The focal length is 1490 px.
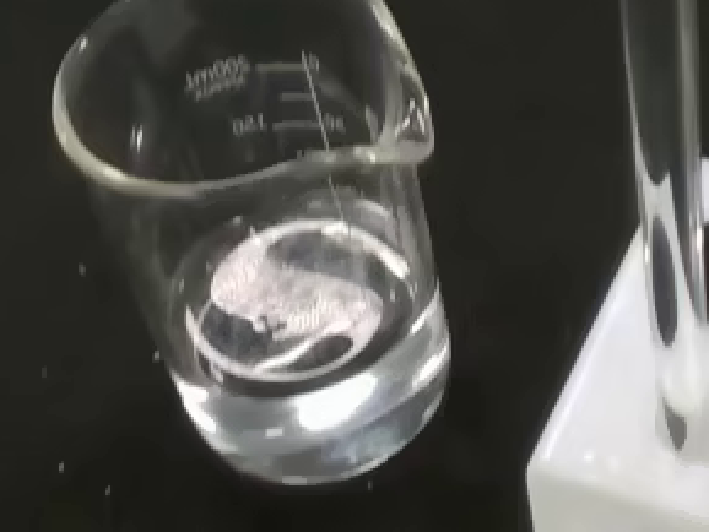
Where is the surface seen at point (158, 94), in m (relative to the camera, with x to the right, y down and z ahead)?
(-0.041, -0.036, 0.318)

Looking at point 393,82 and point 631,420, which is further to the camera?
point 393,82

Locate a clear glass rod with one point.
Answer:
(658, 67)

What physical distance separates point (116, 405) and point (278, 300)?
0.254 feet

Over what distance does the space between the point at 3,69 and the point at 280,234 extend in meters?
0.196

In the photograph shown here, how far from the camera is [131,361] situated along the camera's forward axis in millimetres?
371

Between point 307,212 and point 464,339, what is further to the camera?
point 464,339

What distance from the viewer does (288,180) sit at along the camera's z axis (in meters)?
0.272

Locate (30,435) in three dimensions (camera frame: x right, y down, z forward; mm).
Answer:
(-78, 41, 361)

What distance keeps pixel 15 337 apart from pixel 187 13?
0.368 ft

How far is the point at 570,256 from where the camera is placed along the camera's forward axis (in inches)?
14.56

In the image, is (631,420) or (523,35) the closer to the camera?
(631,420)

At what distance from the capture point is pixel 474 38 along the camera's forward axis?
1.405 feet

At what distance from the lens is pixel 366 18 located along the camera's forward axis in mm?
297

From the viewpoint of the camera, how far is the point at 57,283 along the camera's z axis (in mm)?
393

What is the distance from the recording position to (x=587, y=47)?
0.418m

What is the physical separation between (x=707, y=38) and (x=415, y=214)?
0.477 ft

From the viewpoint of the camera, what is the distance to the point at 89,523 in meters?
0.341
